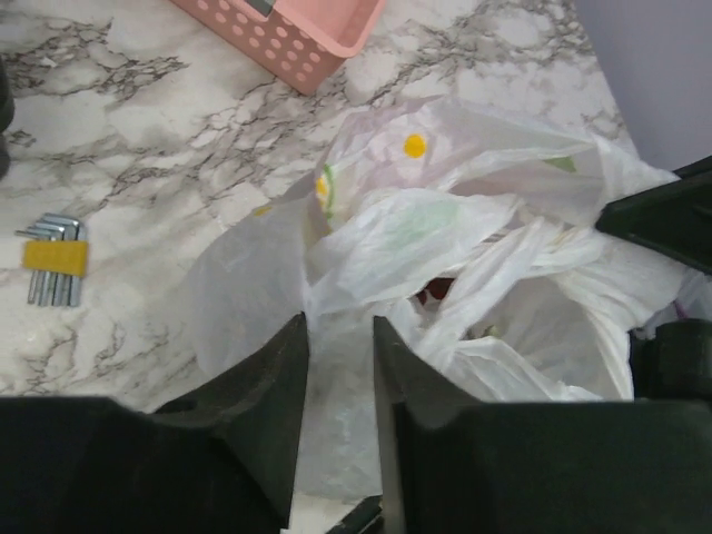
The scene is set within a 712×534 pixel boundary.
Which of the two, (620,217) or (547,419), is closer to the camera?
(547,419)

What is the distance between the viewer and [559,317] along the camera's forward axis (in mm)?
223

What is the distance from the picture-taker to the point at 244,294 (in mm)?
220

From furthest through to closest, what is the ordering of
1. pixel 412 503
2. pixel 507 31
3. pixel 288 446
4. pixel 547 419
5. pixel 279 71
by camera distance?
pixel 507 31 > pixel 279 71 > pixel 288 446 > pixel 412 503 > pixel 547 419

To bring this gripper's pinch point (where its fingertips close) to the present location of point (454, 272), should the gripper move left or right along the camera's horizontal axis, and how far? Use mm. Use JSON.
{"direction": "right", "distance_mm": 47}

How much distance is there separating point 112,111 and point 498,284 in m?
0.29

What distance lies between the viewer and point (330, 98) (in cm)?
39.8

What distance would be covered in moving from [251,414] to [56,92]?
0.33m

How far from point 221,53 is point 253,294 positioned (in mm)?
245

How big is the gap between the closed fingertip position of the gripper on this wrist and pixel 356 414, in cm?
6.6

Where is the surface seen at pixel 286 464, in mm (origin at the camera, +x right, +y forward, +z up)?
(-17, 102, -45)

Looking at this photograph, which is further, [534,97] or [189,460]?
[534,97]

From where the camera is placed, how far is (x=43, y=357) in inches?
10.70

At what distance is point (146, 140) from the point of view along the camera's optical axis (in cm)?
31.9

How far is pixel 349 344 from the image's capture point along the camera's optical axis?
183 millimetres

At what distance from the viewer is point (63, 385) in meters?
0.28

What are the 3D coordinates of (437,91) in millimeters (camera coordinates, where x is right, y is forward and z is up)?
(84, 462, 192)

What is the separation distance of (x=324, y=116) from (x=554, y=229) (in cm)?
25.6

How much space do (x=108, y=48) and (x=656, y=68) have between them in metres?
0.66

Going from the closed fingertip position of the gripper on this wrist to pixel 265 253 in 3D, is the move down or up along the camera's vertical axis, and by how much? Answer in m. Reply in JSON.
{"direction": "up", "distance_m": 0.028}

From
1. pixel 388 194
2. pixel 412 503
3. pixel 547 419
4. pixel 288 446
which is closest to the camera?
pixel 547 419

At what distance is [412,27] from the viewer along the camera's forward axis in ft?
1.50

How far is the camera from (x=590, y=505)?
29 mm

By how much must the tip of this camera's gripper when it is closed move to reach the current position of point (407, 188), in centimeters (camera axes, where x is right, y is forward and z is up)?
(2.9, 5.8, 5.8)

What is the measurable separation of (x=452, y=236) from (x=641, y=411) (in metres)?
0.15

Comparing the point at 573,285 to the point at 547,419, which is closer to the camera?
the point at 547,419

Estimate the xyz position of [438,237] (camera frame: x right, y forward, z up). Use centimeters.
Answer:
(3.4, 18.5, 1.5)
